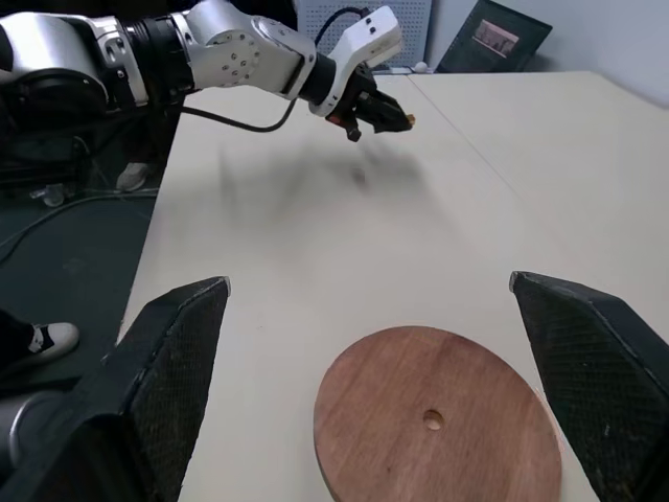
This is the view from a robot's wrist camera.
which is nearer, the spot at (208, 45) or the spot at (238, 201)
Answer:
The spot at (208, 45)
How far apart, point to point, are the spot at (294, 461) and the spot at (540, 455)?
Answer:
About 14.1 centimetres
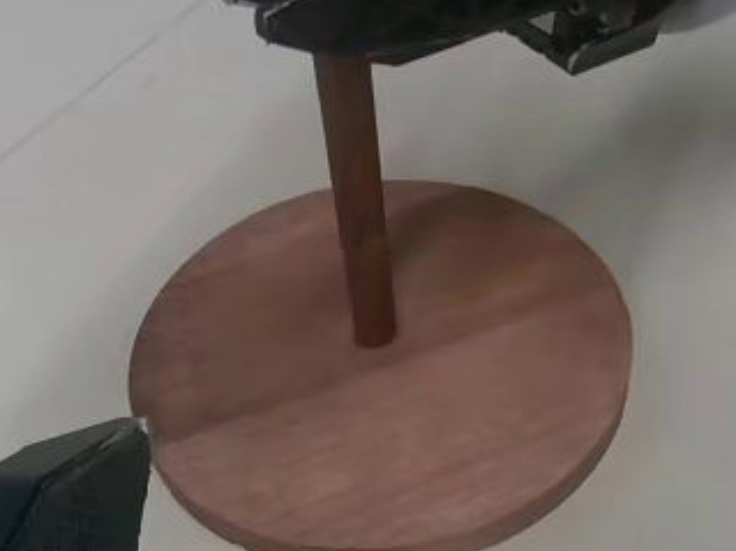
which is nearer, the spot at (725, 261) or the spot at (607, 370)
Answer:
The spot at (607, 370)
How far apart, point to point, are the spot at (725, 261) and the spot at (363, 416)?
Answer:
About 13.2 centimetres
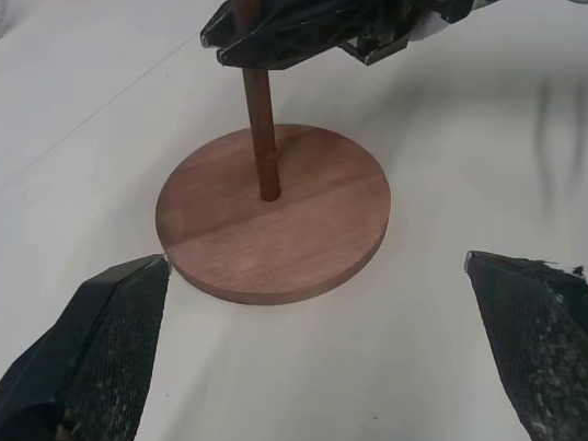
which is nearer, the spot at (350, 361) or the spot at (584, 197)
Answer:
The spot at (350, 361)
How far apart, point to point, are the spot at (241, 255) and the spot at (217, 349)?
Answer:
About 5.0 centimetres
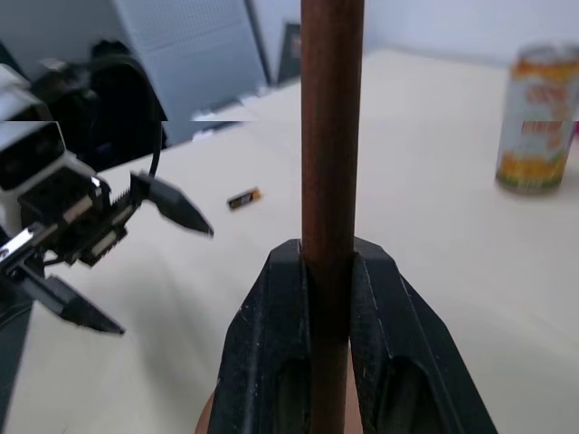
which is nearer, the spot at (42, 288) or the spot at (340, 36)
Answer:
The spot at (340, 36)
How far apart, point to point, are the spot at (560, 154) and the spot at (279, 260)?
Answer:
About 41.2 centimetres
